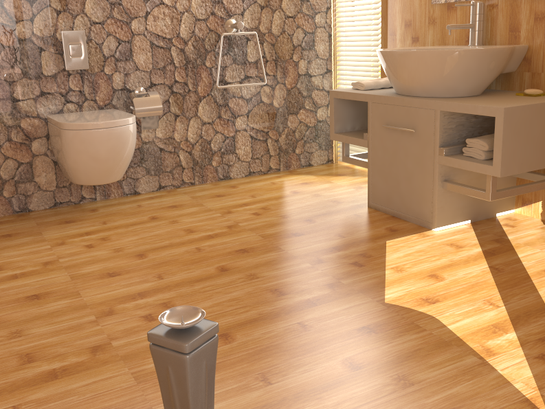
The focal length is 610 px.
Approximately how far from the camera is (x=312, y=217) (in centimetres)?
297

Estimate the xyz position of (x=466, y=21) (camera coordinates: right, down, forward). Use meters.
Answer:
(0.95, -0.89, 2.99)

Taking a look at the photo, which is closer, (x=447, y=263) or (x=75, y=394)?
(x=75, y=394)

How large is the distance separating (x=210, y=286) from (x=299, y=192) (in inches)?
52.9

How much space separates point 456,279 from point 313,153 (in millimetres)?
1987

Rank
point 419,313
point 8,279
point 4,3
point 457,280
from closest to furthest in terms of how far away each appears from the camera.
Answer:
point 419,313, point 457,280, point 8,279, point 4,3

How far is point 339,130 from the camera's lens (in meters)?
3.27

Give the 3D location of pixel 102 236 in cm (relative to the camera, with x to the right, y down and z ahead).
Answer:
(-78, 15, 280)

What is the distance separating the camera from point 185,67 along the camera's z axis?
3.48 meters

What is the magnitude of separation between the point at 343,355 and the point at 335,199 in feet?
5.40

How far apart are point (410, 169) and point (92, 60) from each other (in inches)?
69.1

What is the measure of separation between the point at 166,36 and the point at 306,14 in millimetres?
935

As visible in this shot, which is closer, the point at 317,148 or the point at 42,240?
the point at 42,240

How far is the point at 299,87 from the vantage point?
388 centimetres

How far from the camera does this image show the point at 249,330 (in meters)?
1.86

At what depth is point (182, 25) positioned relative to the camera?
3.42 m

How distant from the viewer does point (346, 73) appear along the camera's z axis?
154 inches

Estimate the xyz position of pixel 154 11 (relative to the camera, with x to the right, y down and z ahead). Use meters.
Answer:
(-0.65, -1.06, 3.32)

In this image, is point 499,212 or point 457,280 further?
point 499,212

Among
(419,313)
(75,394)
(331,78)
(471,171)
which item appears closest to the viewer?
(75,394)

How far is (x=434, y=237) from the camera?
8.62ft

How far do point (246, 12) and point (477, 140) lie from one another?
171 centimetres

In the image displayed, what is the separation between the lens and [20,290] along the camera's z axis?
223cm
